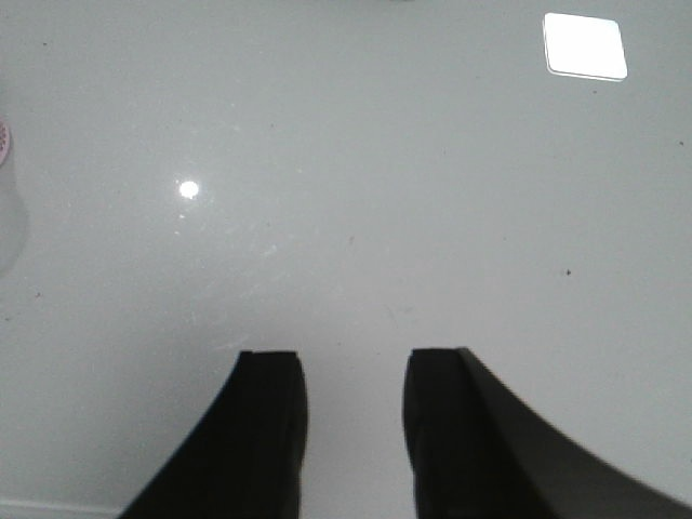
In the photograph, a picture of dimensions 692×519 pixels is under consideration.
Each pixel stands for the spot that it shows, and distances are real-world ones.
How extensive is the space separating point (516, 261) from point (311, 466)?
192 millimetres

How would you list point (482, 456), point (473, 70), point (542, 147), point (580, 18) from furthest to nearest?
point (580, 18)
point (473, 70)
point (542, 147)
point (482, 456)

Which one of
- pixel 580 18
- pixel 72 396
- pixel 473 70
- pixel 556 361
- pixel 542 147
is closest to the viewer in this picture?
pixel 72 396

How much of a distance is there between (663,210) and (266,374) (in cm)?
39.4

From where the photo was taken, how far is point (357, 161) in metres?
0.396

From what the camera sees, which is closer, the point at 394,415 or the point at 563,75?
the point at 394,415

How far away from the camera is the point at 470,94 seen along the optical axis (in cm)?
43.3

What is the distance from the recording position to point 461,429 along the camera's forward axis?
87mm

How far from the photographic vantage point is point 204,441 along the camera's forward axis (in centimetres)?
8.2

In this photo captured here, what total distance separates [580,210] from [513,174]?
54mm

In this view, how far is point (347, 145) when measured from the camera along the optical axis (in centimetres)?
40.2

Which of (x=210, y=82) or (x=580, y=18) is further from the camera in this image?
(x=580, y=18)

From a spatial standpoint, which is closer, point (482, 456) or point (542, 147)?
point (482, 456)

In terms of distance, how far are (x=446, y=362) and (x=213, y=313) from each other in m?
0.254

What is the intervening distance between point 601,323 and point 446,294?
10.4 centimetres

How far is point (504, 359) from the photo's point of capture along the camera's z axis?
0.340 m

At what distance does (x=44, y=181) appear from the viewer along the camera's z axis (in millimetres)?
369

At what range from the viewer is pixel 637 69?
46.0cm

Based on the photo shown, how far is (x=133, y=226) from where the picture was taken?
0.359m

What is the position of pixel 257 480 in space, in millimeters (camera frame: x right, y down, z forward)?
(-12, 32, 74)

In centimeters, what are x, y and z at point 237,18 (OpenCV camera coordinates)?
(-8.8, -19.1, 45.0)

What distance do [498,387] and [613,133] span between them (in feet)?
1.312

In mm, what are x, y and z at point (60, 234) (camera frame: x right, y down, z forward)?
(-186, -9, 353)
